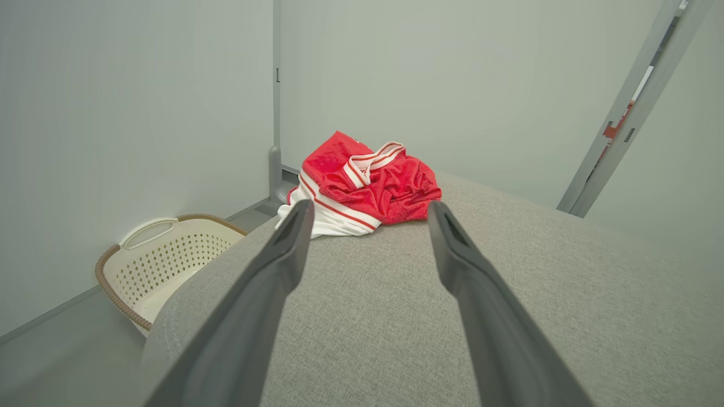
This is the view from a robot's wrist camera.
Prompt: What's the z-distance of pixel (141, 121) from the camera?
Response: It's roughly 19 in from the lens.

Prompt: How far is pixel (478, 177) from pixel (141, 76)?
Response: 32 in

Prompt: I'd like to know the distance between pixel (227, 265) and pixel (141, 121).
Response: roughly 15 in

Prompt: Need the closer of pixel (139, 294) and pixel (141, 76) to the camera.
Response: Pixel (141, 76) is nearer the lens.

